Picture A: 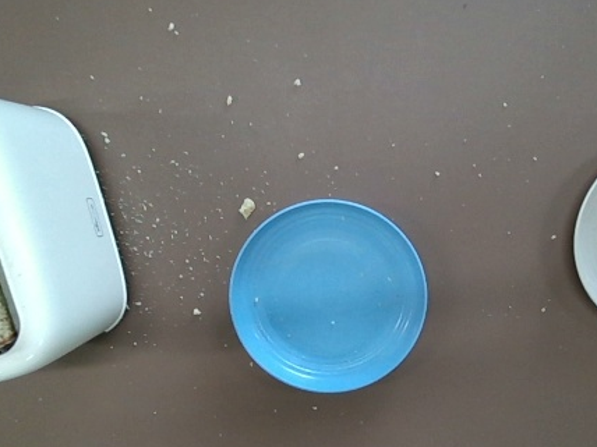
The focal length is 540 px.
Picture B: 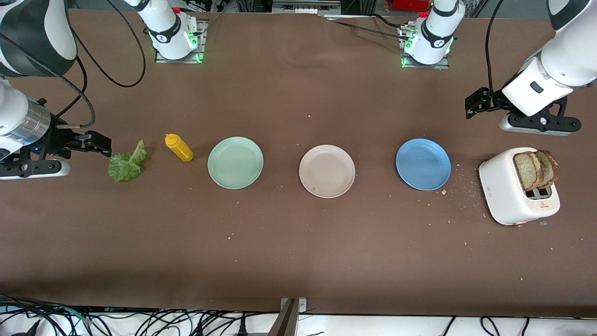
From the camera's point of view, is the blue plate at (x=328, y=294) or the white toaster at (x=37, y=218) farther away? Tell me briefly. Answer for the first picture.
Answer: The blue plate, I'd say.
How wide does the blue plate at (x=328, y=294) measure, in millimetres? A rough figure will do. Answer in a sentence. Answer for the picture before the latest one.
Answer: That'd be about 199 mm.
